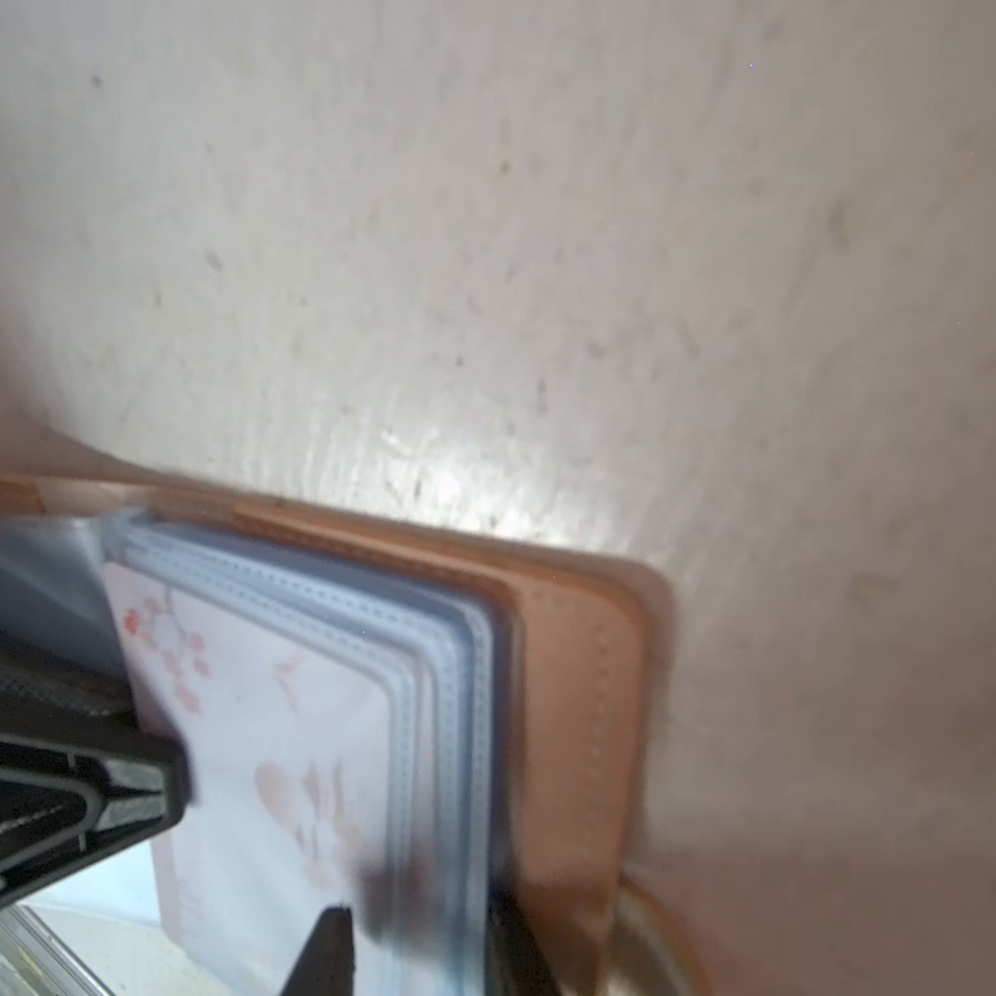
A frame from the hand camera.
Should the hand be moved left or right to match up with the card holder at (569, 695)? Answer in a sentence. In this image, the card holder at (569, 695) sits on the gripper's right.
